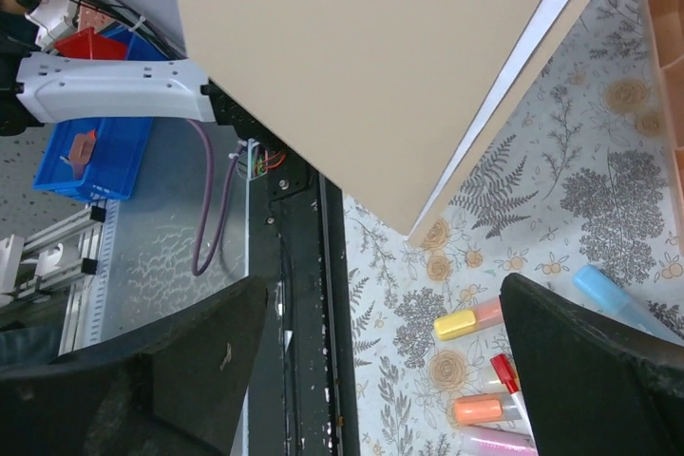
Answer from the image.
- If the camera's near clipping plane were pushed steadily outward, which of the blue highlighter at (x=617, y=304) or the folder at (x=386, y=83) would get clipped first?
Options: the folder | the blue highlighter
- the folder
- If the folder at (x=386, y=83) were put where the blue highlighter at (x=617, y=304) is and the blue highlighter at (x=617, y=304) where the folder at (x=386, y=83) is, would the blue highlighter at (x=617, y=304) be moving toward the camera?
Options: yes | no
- yes
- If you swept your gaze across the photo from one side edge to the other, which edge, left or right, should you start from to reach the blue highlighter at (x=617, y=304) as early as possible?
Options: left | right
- right
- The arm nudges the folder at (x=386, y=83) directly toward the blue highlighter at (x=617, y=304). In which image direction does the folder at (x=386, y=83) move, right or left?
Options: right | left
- right
